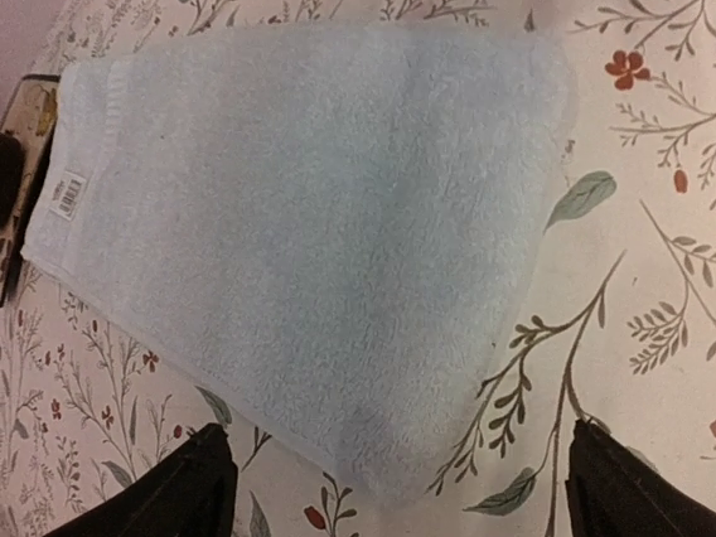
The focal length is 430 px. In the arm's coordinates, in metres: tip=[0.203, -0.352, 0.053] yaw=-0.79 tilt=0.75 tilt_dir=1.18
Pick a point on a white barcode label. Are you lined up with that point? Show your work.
White barcode label: pixel (68, 190)
Where the gripper would land if it went straight down: (452, 414)
Error right in the picture ≈ -0.253 m
Error up in the picture ≈ 0.113 m
Picture right, in the arm's axes = (cos(yaw), sin(yaw)) = (cos(-0.79), sin(-0.79)) = (0.704, -0.710)
Picture up, in the arm's axes = (-sin(yaw), cos(yaw)) = (0.710, 0.704)
Move = error right * picture right + error up * picture up = -0.253 * (0.704, -0.710) + 0.113 * (0.710, 0.704) = (-0.098, 0.259) m
Target = tip + move = (0.203, -0.352) + (-0.098, 0.259) = (0.105, -0.093) m
Distance to move = sqrt((-0.098)^2 + 0.259^2) = 0.277 m
Lined up (within 0.02 m)? 0.277 >= 0.02, so no
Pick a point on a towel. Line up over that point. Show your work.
Towel: pixel (304, 208)
Where the gripper would land if it went straight down: (452, 414)
Error right in the picture ≈ -0.053 m
Error up in the picture ≈ 0.076 m
Picture right, in the arm's axes = (cos(yaw), sin(yaw)) = (cos(-0.79), sin(-0.79)) = (0.704, -0.710)
Picture up, in the arm's axes = (-sin(yaw), cos(yaw)) = (0.710, 0.704)
Move = error right * picture right + error up * picture up = -0.053 * (0.704, -0.710) + 0.076 * (0.710, 0.704) = (0.017, 0.091) m
Target = tip + move = (0.203, -0.352) + (0.017, 0.091) = (0.220, -0.261) m
Distance to move = sqrt(0.017^2 + 0.091^2) = 0.093 m
Lined up already (within 0.02 m)? 0.093 >= 0.02, so no
